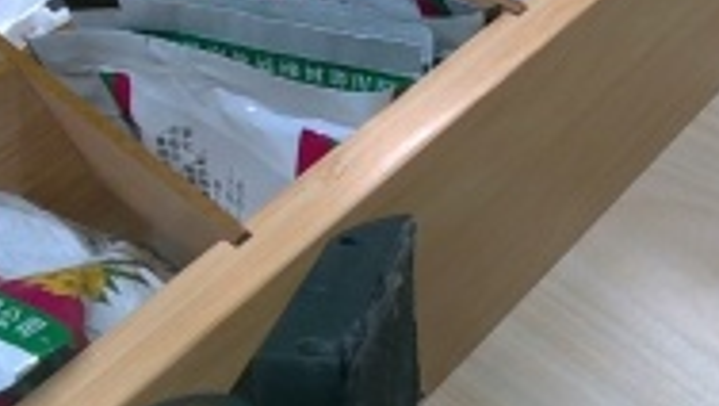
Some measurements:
1. Quick one: depth of the spot at (594, 44)?
[a] 82 mm
[b] 169 mm
b
2. How far does the camera sit from the spot at (403, 90)?
[a] 109 mm
[b] 159 mm
b
3. What's the depth to the spot at (437, 369)?
[a] 121 mm
[b] 476 mm
[c] 191 mm
[d] 301 mm
c
4. Q: distance between the spot at (154, 128) and the spot at (403, 90)?
[a] 31 mm
[b] 56 mm
b
5. what's the real distance the spot at (525, 365) to the spot at (437, 369)
[a] 22 mm
[b] 32 mm
a
6. Looking at this photo, what's the depth of the spot at (86, 9)?
[a] 107 mm
[b] 173 mm
b
